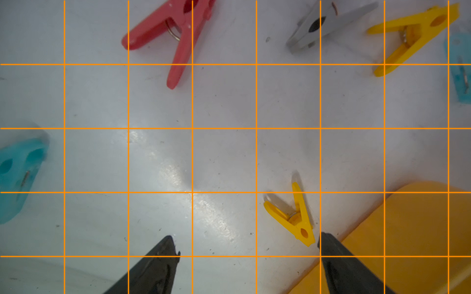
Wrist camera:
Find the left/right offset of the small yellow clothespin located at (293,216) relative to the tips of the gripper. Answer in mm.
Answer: It's 44 mm to the right.
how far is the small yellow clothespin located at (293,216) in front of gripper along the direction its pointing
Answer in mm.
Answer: Approx. 37 mm.
